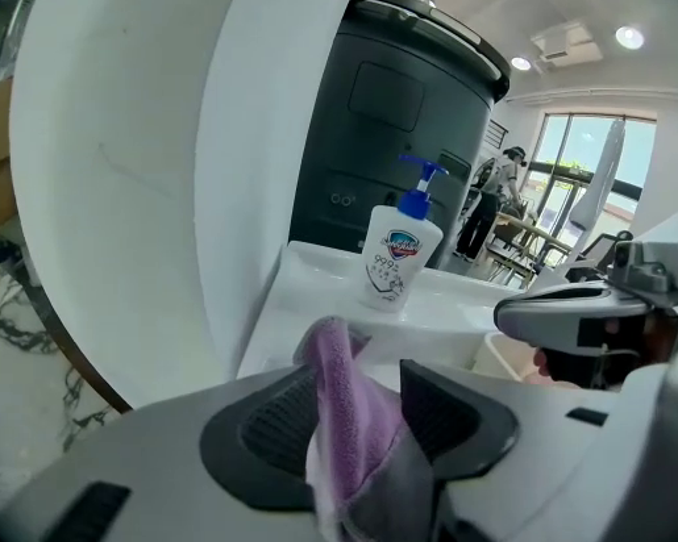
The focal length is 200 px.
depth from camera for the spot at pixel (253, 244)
14.1 centimetres.

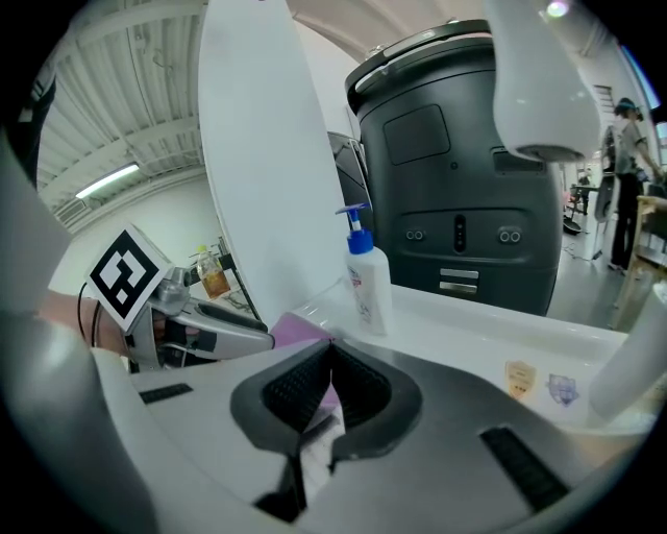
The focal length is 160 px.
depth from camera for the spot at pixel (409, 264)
43.9 centimetres.

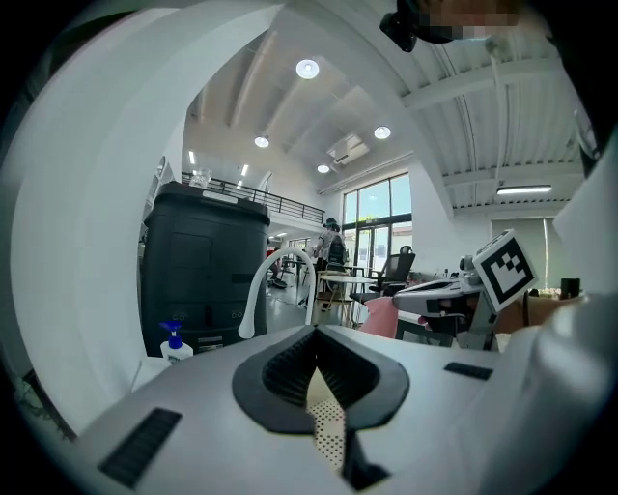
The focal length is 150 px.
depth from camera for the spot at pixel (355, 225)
611.3 centimetres.

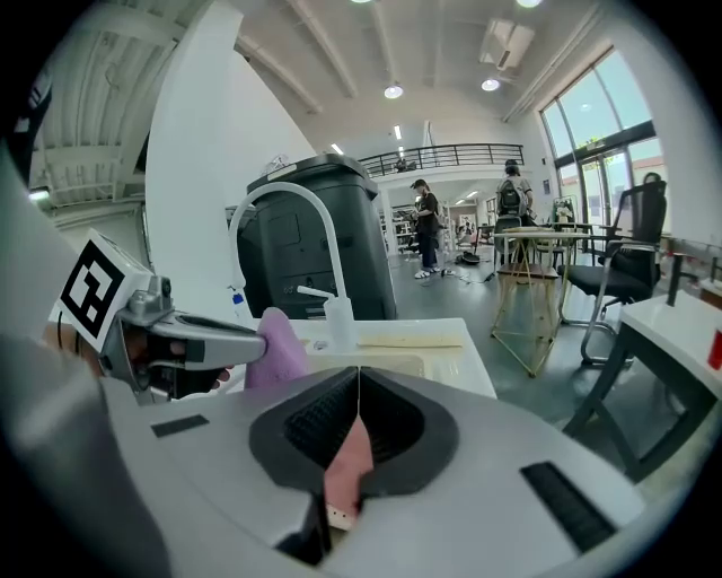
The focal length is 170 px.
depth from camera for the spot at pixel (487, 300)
152.4 centimetres.

